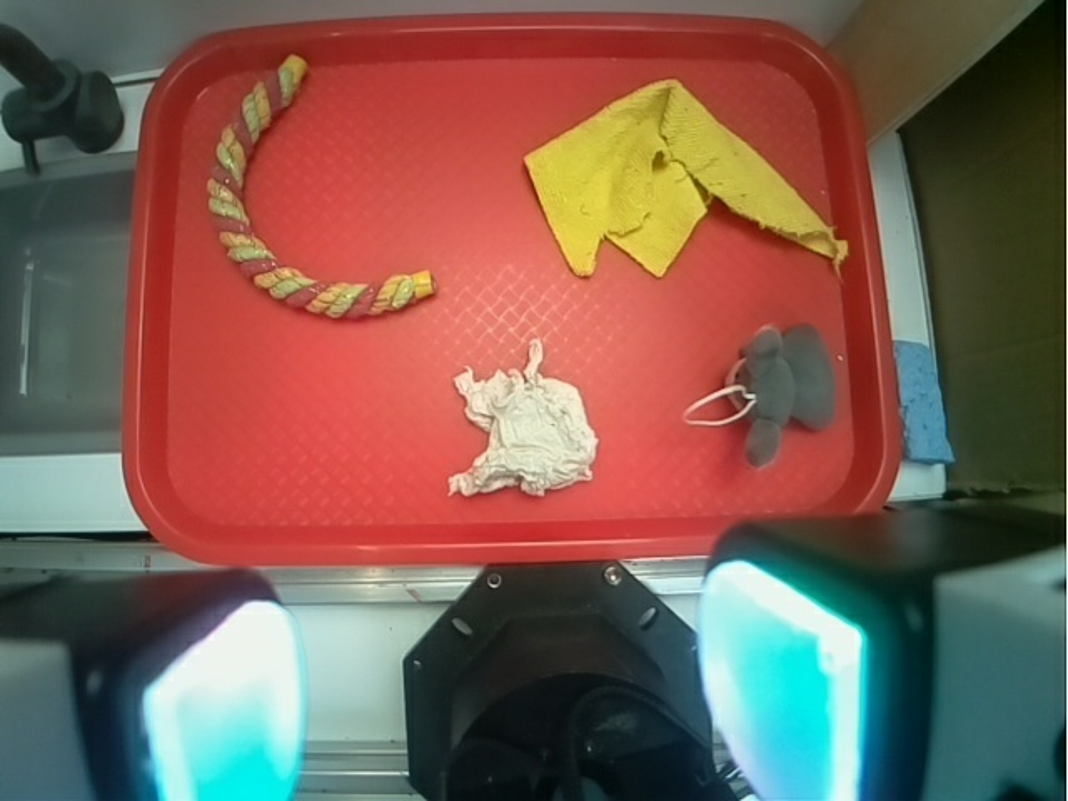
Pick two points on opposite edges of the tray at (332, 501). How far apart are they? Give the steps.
Actual span ≈ 41.6 cm
Edge pixels: (129, 290), (883, 290)
Span in pixels = 883 - 129 = 754 px
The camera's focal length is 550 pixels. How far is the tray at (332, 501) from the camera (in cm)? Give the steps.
Distance = focal length × actual span / span in pixels = 550 × 41.6 / 754 = 30.3 cm
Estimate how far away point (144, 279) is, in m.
0.293
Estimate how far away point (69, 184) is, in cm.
31.1
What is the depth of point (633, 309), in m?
0.304
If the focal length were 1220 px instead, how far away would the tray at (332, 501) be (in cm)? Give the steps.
Distance = focal length × actual span / span in pixels = 1220 × 41.6 / 754 = 67.3 cm
